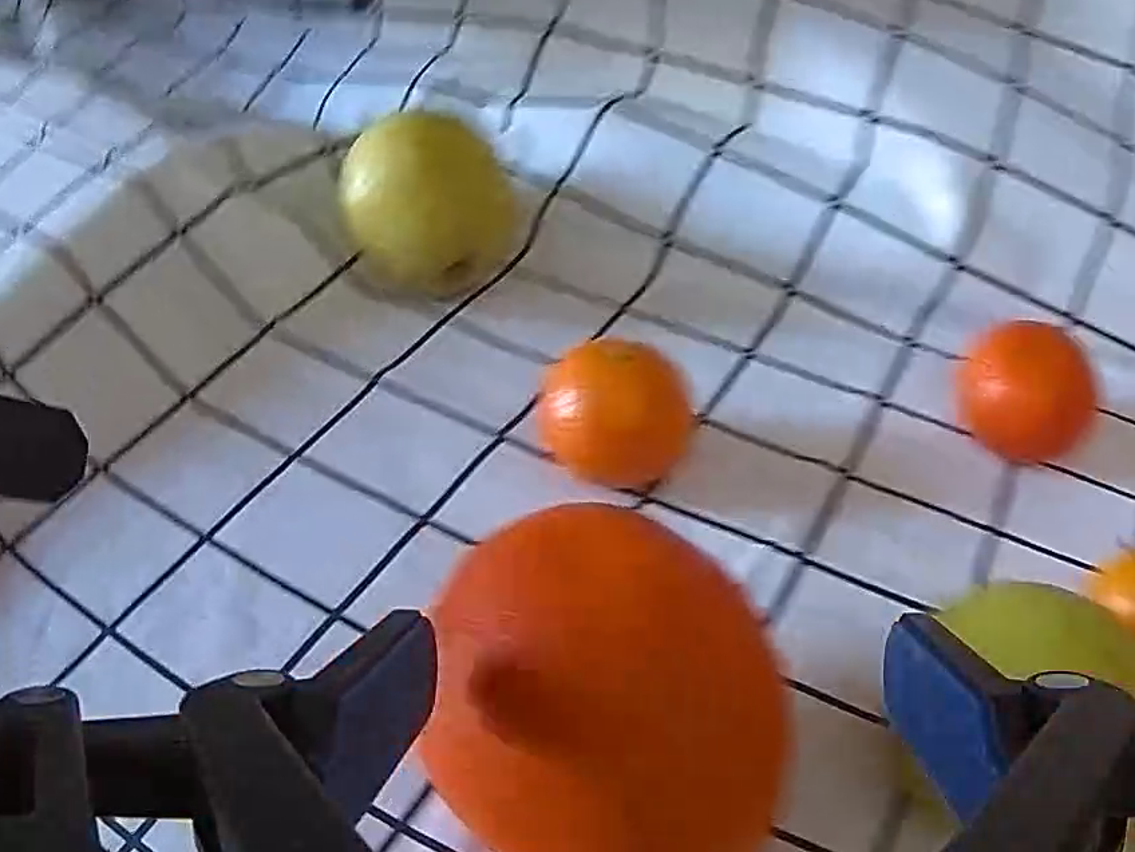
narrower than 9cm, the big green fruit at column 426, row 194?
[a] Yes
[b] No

[a] Yes

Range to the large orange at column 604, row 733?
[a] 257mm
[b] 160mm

[b] 160mm

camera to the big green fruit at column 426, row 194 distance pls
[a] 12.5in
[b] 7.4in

[a] 12.5in

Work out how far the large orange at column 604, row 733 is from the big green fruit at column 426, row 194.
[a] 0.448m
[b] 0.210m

[b] 0.210m

